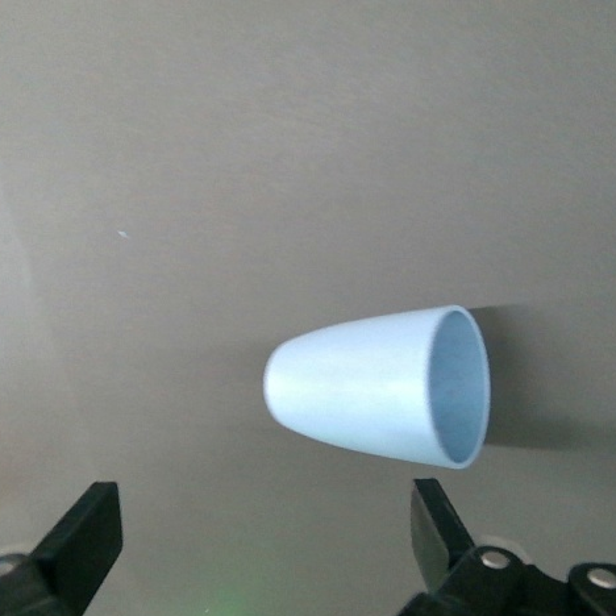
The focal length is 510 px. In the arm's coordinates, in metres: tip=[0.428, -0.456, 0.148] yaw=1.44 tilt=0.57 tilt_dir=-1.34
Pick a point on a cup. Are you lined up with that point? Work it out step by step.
Cup: at (394, 385)
Going straight down, the gripper lands at: (371, 411)
Error right in the picture ≈ 0.011 m
Error up in the picture ≈ 0.016 m
Picture right, in the arm's axes = (cos(yaw), sin(yaw)) = (cos(1.44), sin(1.44)) = (0.130, 0.991)
Picture up, in the arm's axes = (-sin(yaw), cos(yaw)) = (-0.991, 0.130)
Move = error right × picture right + error up × picture up = 0.011 × (0.130, 0.991) + 0.016 × (-0.991, 0.130) = (-0.014, 0.013) m
New position = tip + move = (0.428, -0.456) + (-0.014, 0.013) = (0.414, -0.443) m
Distance to move = √((-0.014)² + 0.013²) = 0.019 m
Lined up (within 0.02 m)? 0.019 < 0.02, so yes
